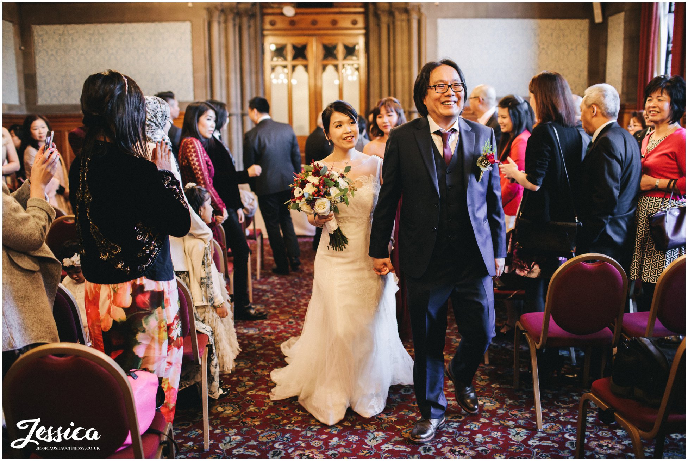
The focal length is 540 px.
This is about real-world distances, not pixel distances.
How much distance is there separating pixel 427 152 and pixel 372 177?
0.57 m

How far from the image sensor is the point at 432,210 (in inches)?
99.1

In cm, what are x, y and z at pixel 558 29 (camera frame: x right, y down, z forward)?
(379, -353, 944)

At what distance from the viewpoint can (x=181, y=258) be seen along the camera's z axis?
3.14m

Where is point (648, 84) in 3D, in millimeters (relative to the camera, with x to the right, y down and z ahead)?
(1911, -913, 3357)

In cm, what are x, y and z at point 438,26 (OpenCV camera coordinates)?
(165, -356, 936)

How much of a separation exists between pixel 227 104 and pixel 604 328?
7780 mm

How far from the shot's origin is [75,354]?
1.52 m

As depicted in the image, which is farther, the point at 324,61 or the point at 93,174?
the point at 324,61

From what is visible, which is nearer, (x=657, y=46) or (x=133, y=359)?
(x=133, y=359)

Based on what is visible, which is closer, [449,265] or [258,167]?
[449,265]

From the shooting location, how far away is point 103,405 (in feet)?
5.17

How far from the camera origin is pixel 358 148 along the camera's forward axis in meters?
5.34

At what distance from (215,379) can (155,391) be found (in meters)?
1.17

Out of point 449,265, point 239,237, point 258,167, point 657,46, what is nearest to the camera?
point 449,265

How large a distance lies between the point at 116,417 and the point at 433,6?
362 inches

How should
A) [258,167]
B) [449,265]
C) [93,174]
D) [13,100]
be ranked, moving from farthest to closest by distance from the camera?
[13,100], [258,167], [449,265], [93,174]

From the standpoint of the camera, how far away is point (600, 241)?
3299 mm

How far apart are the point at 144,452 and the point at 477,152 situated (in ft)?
6.19

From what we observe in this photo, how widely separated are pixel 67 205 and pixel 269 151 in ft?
10.1

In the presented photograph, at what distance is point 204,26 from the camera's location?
9398mm

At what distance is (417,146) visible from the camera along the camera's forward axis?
2.55m

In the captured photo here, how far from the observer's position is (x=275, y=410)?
3.01 metres
